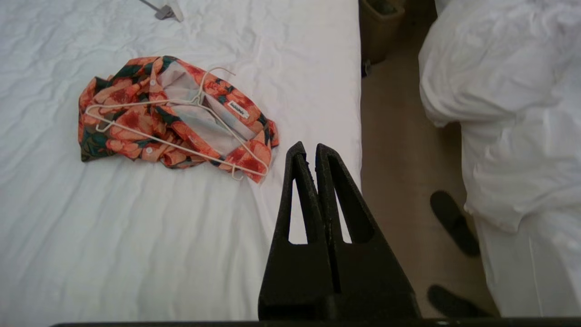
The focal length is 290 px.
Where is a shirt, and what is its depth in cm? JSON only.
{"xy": [132, 122], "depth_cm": 58.6}
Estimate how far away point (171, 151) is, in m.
0.588
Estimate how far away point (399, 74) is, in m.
1.611
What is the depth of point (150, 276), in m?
0.485
